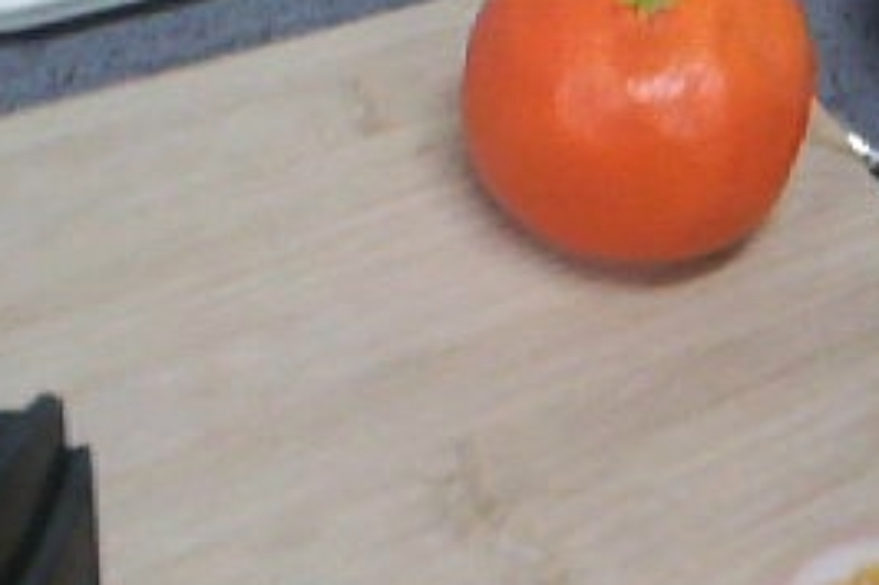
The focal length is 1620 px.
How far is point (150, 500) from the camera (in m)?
0.283
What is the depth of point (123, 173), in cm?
33.4
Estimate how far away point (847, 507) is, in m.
0.301
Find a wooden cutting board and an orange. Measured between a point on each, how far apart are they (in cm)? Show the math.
Wooden cutting board: pixel (457, 504), depth: about 29.1 cm
Orange: pixel (639, 51), depth: about 30.5 cm
Difference in the image plane: about 8.8 cm
Depth difference = 30.5 - 29.1 = 1.4 cm
Distance = sqrt(difference in the image plane^2 + depth difference^2) = sqrt(8.8^2 + 1.4^2) = 8.9 cm
